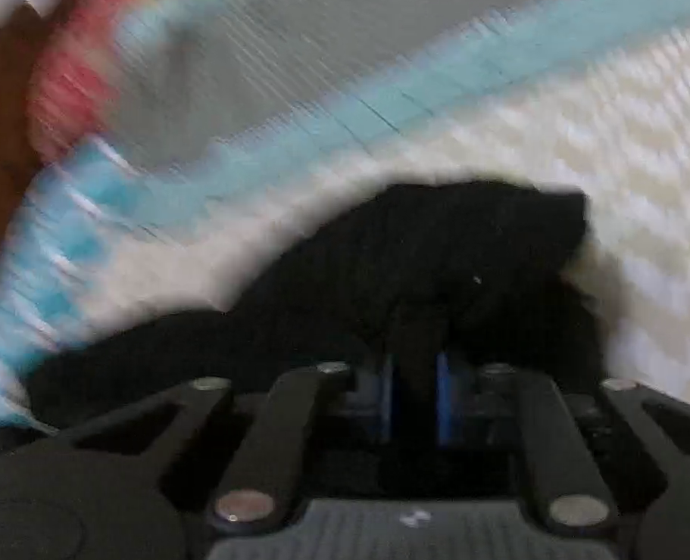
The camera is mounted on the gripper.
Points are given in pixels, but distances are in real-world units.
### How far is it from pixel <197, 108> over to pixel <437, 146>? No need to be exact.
471 mm.

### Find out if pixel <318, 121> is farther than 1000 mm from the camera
No.

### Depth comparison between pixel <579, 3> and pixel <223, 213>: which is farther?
Pixel <223, 213>.

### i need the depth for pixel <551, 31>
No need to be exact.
326 mm.

